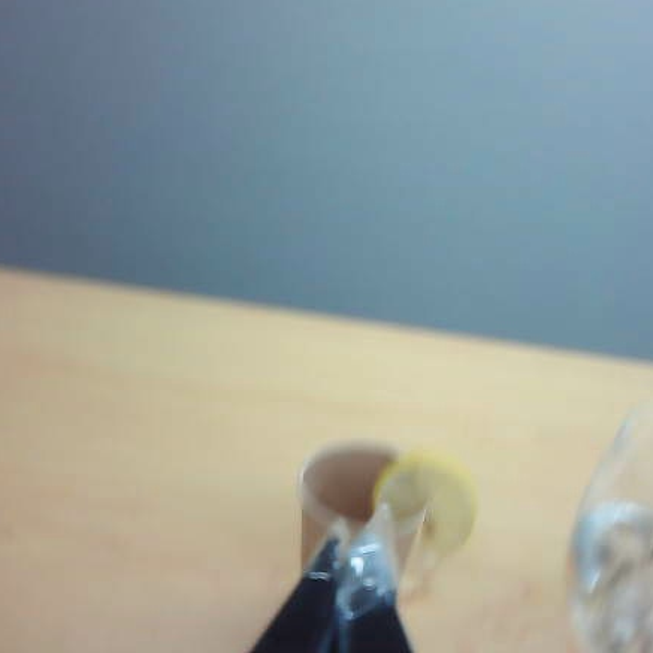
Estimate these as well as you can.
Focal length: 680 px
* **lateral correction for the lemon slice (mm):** 14 to the right
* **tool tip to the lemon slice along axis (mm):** 213
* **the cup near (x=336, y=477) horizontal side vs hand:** left
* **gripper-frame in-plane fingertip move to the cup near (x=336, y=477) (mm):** 39 to the left / 217 down
